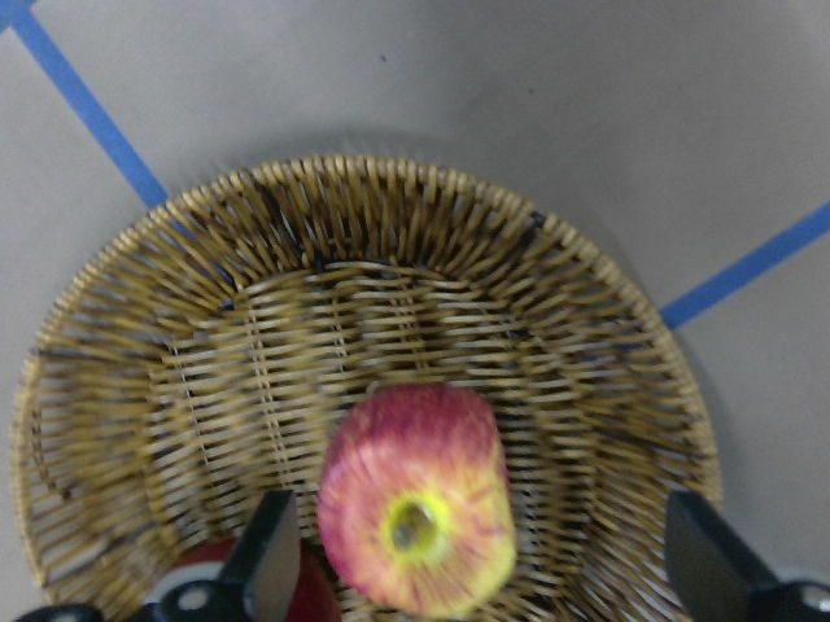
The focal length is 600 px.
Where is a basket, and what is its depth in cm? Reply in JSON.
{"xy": [197, 368], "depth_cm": 23.0}
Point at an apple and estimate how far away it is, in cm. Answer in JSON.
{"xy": [413, 498], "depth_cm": 17.3}
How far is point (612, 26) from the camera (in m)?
0.211
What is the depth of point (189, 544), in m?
0.242
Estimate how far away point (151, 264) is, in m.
0.199
